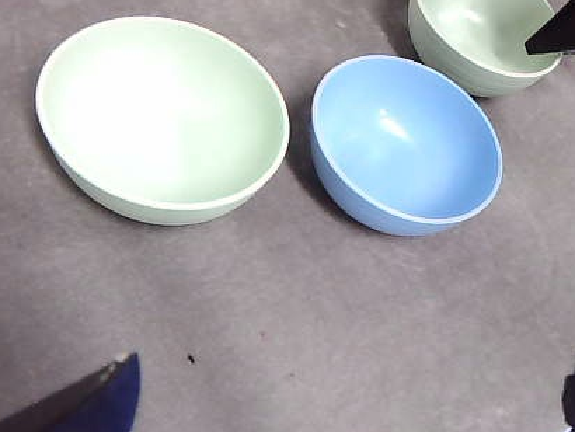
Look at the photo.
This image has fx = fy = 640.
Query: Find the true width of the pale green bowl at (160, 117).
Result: Looks like 13.7 centimetres.
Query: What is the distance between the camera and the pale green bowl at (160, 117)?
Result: The camera is 41.4 centimetres from the pale green bowl at (160, 117).
